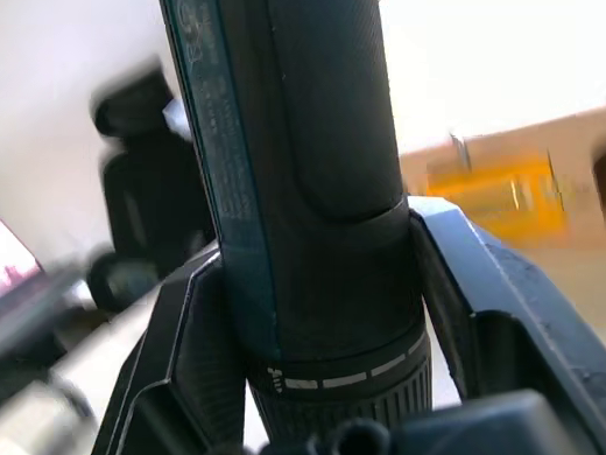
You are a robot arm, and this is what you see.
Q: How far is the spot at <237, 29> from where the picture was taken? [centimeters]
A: About 6.3 cm
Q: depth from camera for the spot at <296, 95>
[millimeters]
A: About 66 mm
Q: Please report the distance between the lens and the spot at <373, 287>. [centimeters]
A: About 7.7 cm
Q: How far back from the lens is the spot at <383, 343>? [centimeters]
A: About 8.1 cm
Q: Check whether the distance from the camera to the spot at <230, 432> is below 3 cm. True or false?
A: False
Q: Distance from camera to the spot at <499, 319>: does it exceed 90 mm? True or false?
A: False
